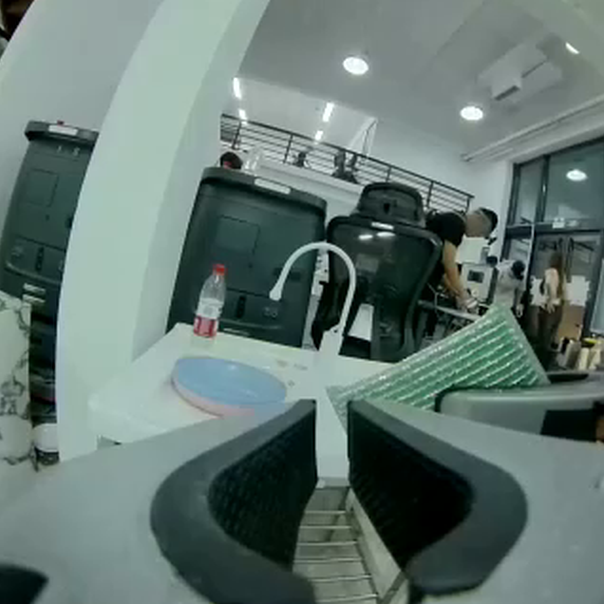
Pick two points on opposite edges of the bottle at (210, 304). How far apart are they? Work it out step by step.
Physical size ≈ 21.3 cm
Endpoints: (201, 342), (220, 264)
Size in pixels = √((220 - 201)² + (342 - 264)²) = 80 px
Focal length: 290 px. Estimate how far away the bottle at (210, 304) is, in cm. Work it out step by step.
Distance from the camera = focal length · physical size / size in pixels = 290 · 21.3 / 80 = 77.2 cm
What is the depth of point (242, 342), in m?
0.81
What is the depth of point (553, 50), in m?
3.54
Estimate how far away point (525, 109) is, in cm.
504.9
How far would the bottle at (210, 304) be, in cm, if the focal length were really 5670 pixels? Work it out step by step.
Distance from the camera = focal length · physical size / size in pixels = 5670 · 21.3 / 80 = 1509.6 cm
